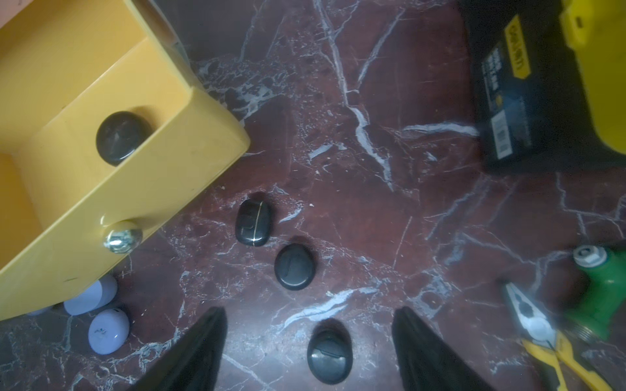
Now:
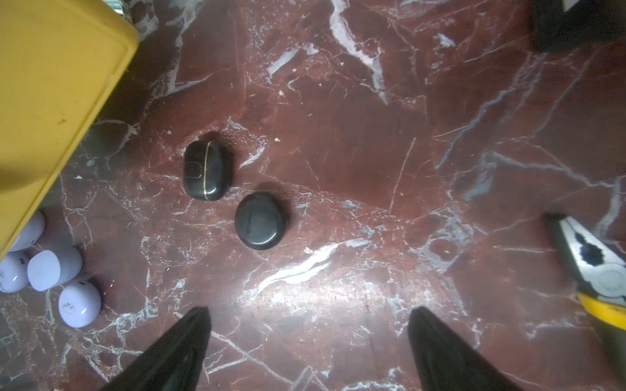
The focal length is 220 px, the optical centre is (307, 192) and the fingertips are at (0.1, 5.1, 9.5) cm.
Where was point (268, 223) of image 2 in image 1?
[303, 269]
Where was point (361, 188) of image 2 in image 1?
[373, 248]
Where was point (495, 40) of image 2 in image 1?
[461, 162]
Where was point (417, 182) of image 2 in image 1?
[413, 248]
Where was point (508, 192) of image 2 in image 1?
[473, 261]
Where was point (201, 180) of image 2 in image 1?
[252, 230]
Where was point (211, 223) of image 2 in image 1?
[249, 264]
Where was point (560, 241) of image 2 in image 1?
[507, 299]
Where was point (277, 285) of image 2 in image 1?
[301, 322]
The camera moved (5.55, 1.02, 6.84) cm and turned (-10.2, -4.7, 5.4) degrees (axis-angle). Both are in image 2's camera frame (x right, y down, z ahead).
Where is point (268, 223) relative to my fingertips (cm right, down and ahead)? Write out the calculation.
Match in image 1: (303, 269)
Lens distortion: small
With the camera's turn undone = (303, 269) rotated by (10.2, 4.7, -5.4) degrees = (326, 227)
Parallax in x = 326 - 268 = 58 px
Pixels from centre = 326 - 307 = 19 px
Depth = (focal length * move right - pixels from centre * move ahead) / parallax = (220 * 5.55 - 19 * 6.84) / 58 = (1221 - 129.96) / 58 = 1091.04 / 58 = 18.8 cm
Right of the camera ~ -3.3 cm
Down from the camera ~ 2.5 cm
From the fingertips = (right, down, depth) - fingertips = (-3.3, 2.5, 18.8) - (0.1, 5.1, 9.5) = (-3.4, -2.6, 9.3) cm
Between the fingers? no
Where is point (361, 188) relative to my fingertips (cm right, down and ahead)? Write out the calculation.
Match in image 1: (373, 248)
Lens distortion: small
With the camera's turn undone = (373, 248) rotated by (10.2, 4.7, -5.4) degrees = (394, 201)
Parallax in x = 394 - 361 = 33 px
Pixels from centre = 394 - 307 = 87 px
Depth = (focal length * move right - pixels from centre * move ahead) / parallax = (220 * 5.55 - 87 * 6.84) / 33 = (1221 - 595.08) / 33 = 625.92 / 33 = 19.0 cm
Right of the camera = (x - centre x) * depth / focal length = (361 - 307) * 19.0 / 220 = 4.7 cm
Down from the camera = (y - centre y) * depth / focal length = (188 - 192) * 19.0 / 220 = -0.3 cm
From the fingertips = (right, down, depth) - fingertips = (4.7, -0.3, 19.0) - (0.1, 5.1, 9.5) = (4.6, -5.4, 9.5) cm
Between the fingers? no
